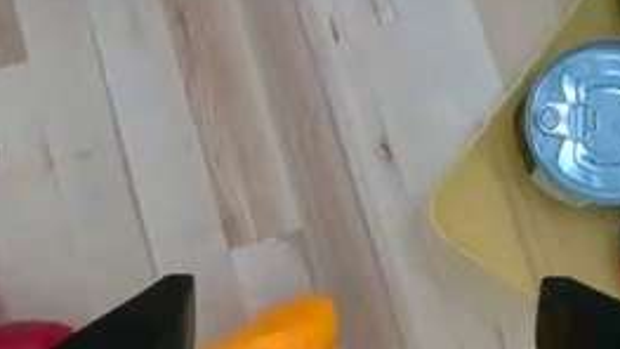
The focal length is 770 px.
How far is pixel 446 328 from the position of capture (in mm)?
421

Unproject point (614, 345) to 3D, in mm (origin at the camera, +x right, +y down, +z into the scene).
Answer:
(33, 19, 84)

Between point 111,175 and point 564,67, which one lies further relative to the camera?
point 111,175

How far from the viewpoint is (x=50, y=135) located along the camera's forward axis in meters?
0.453

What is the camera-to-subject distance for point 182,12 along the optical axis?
1.498 ft

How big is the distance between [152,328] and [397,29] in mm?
381

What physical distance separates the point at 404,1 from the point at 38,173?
0.780ft

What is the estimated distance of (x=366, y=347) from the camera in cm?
42.3

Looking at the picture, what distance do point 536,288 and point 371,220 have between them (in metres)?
0.097

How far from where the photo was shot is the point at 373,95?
441 mm

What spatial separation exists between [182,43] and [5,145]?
4.81 inches

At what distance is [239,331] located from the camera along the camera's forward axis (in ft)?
1.279

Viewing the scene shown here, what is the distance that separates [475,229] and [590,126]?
8.2 cm

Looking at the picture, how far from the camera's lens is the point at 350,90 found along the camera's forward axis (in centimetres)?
44.3

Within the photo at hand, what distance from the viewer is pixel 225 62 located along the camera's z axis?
0.451 m

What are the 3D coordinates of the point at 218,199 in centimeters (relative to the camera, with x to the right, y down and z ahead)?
(-5.3, 1.4, 44.0)

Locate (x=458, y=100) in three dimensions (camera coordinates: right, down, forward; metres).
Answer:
(0.084, -0.042, 0.437)

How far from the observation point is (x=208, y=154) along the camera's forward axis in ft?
1.456

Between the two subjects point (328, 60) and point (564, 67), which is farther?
point (328, 60)

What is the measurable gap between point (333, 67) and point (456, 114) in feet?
0.247
